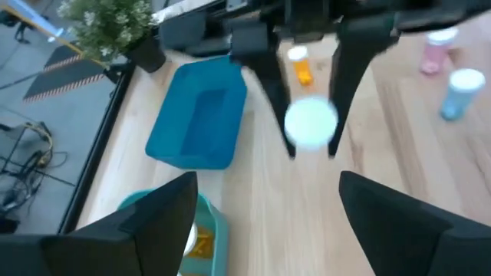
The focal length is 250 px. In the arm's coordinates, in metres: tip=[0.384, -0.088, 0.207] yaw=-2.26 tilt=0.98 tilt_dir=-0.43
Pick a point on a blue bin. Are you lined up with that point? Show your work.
Blue bin: pixel (192, 142)
Going straight down, the gripper lands at: (326, 255)
Gap right in the image ≈ -0.199 m
Gap up in the image ≈ 0.196 m
Image right, in the arm's axes = (cos(yaw), sin(yaw)) = (cos(-2.26), sin(-2.26)) = (-0.636, -0.772)
Image up, in the arm's axes = (-sin(yaw), cos(yaw)) = (0.772, -0.636)
Move = gap right × image right + gap up × image up = -0.199 × (-0.636, -0.772) + 0.196 × (0.772, -0.636) = (0.278, 0.029) m
New position = tip + move = (0.384, -0.088) + (0.278, 0.029) = (0.662, -0.059) m
Length of the move = √(0.278² + 0.029²) = 0.280 m
Lined up (within 0.02 m)? 0.280 ≥ 0.02, so no
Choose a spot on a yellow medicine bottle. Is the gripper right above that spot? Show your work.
Yellow medicine bottle: pixel (297, 54)
Going straight down, the gripper lands at: (326, 255)
Gap right in the image ≈ 0.011 m (measured parallel to the ground, though from here the point appears left of the landing spot)
Gap up in the image ≈ 0.258 m
Image right, in the arm's axes = (cos(yaw), sin(yaw)) = (cos(-2.26), sin(-2.26)) = (-0.636, -0.772)
Image up, in the arm's axes = (-sin(yaw), cos(yaw)) = (0.772, -0.636)
Move = gap right × image right + gap up × image up = 0.011 × (-0.636, -0.772) + 0.258 × (0.772, -0.636) = (0.192, -0.173) m
New position = tip + move = (0.384, -0.088) + (0.192, -0.173) = (0.576, -0.261) m
Length of the move = √(0.192² + (-0.173)²) = 0.258 m
Lined up (within 0.02 m)? 0.258 ≥ 0.02, so no
